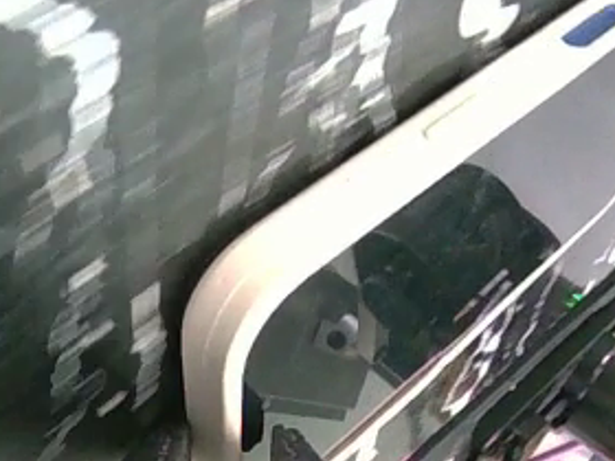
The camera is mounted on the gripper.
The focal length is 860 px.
How far does point 51,402 lie from the point of view of this shot in mm?
114 mm.
How far does point 196,413 lie from the point of view of this shot in mm?
137 mm.
How far does point 440,437 lie from the point of view of this shot in mm?
314 mm.
How far does point 200,187 lie from the point of view of this shot in mm?
114 mm.
How far does point 473,29 lie from the point of view of this shot in mm?
149 mm.
How far does point 488,405 lie from the point of view of this shot in mm?
351 mm.
How far is it from point 488,405 over to point 473,29 in mm?
232 mm.
